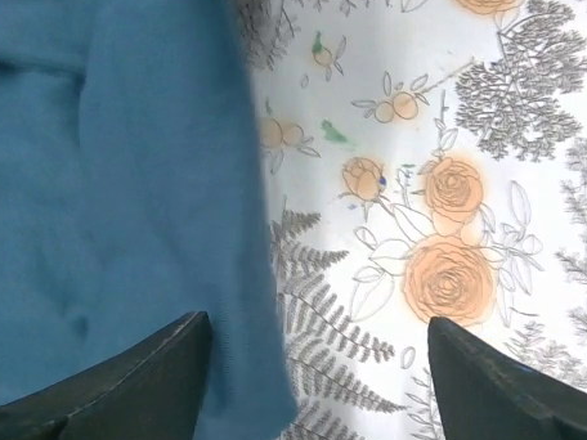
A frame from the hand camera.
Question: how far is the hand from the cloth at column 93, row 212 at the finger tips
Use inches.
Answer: 4.1

